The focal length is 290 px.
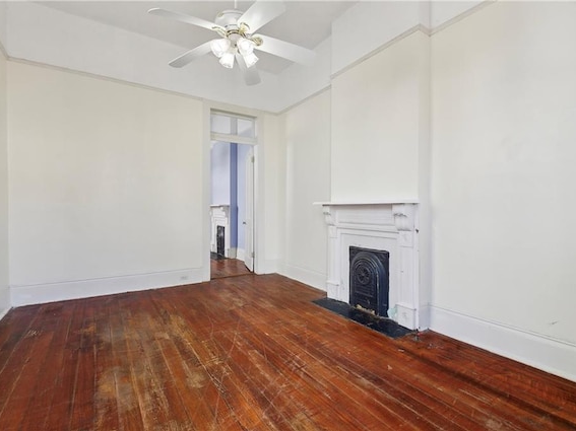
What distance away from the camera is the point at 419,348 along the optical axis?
2330mm

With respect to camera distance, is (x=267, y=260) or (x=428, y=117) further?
(x=267, y=260)

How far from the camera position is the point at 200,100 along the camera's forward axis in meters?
4.37

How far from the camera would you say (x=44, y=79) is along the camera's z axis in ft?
11.1

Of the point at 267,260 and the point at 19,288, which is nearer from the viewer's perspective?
the point at 19,288

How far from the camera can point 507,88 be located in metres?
2.21

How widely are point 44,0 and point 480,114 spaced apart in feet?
15.2

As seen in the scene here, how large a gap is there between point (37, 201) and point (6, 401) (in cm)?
244

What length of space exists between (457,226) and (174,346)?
2597 millimetres

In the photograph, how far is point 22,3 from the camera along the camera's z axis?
3253 millimetres

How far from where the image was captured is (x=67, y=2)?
10.8 feet

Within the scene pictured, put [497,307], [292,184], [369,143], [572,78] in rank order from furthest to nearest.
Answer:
[292,184]
[369,143]
[497,307]
[572,78]

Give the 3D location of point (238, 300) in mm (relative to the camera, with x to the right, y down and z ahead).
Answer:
(-602, 1037, 3539)

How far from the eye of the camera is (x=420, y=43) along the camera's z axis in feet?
8.79

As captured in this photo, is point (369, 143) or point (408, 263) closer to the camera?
point (408, 263)

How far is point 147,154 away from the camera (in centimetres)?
400

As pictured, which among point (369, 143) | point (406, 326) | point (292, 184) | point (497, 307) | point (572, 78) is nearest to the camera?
point (572, 78)

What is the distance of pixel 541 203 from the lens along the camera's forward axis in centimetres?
203

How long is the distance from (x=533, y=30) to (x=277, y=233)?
12.9 feet

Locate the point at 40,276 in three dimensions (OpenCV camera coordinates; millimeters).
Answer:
(-2858, 704, 3377)

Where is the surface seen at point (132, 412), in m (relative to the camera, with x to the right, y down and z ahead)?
(-0.84, 1.07, 1.59)

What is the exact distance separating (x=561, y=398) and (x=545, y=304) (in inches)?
23.1

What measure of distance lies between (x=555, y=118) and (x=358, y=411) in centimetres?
229
